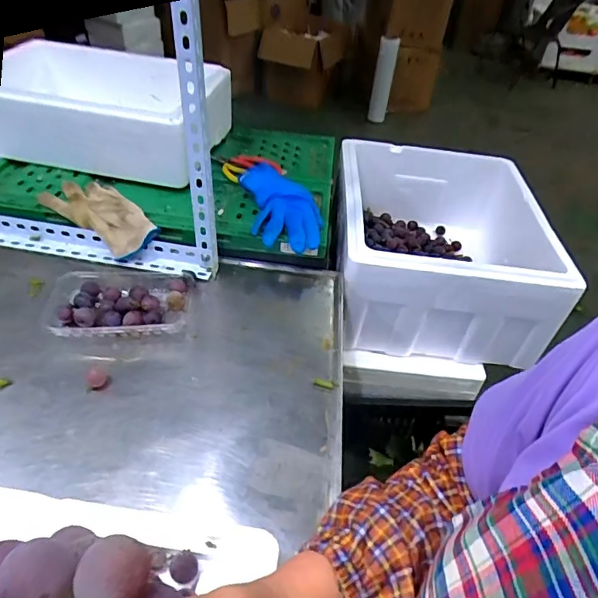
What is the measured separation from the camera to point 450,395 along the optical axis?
2.776 feet

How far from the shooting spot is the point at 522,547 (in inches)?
7.65

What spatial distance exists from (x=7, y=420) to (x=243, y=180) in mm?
475

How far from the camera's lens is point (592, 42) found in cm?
195.8

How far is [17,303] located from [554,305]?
0.77 metres

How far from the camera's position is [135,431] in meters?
0.53

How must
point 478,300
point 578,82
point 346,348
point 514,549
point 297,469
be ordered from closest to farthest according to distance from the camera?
point 514,549 → point 297,469 → point 478,300 → point 346,348 → point 578,82

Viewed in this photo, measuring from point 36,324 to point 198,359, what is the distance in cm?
21.4

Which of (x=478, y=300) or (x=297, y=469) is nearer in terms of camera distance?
(x=297, y=469)

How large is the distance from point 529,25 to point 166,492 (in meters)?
1.95

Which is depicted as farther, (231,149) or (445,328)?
(231,149)

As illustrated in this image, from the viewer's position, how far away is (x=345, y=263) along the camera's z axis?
29.11 inches

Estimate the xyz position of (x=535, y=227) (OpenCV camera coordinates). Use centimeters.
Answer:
(48.9, -14.8, 98.9)

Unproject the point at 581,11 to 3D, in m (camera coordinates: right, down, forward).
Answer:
(1.042, -1.062, 1.767)

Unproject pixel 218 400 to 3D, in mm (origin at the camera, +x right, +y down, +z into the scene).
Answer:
(-94, 119, 559)

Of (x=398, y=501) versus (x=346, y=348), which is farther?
(x=346, y=348)

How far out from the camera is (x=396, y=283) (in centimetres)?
72.9

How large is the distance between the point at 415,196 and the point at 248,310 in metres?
0.51

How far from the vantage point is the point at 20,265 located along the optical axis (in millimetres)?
700

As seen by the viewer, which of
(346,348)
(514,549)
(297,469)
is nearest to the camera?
(514,549)

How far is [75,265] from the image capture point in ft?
2.32

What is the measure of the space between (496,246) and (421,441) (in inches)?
17.42

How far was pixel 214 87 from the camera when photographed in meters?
0.86
